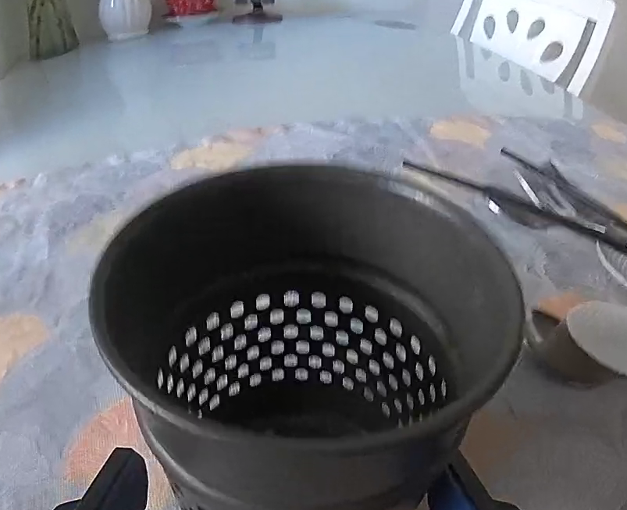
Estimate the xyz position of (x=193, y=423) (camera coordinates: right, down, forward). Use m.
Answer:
(-0.016, 0.022, 0.058)

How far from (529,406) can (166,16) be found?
86.4 centimetres

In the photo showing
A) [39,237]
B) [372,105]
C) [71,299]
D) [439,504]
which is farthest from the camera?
[372,105]

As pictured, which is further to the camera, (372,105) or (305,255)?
(372,105)

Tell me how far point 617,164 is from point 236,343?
389 millimetres

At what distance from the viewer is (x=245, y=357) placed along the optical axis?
12.2 cm

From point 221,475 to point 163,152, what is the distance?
11.32 inches

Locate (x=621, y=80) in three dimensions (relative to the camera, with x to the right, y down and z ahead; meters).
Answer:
(1.005, -0.613, 1.271)

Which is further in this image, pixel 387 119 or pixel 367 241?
pixel 387 119

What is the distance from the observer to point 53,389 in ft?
0.53

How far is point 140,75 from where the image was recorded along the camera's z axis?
1.721 ft

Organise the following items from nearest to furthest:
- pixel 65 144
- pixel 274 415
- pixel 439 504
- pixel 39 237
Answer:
pixel 439 504 < pixel 274 415 < pixel 39 237 < pixel 65 144

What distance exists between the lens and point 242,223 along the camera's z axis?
0.11 meters

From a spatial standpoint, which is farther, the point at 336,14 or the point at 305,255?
the point at 336,14

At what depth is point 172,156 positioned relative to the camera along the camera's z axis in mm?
311

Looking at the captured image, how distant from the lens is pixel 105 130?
0.38 meters

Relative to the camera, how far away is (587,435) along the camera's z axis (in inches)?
5.97

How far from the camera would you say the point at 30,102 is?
487 millimetres

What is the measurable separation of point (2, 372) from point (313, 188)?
0.15 meters

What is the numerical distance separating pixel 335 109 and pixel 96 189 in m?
0.21

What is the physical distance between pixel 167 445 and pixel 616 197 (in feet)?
1.17

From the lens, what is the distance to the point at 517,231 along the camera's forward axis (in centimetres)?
25.6

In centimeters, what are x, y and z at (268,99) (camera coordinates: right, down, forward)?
(-3.9, -14.3, 42.5)
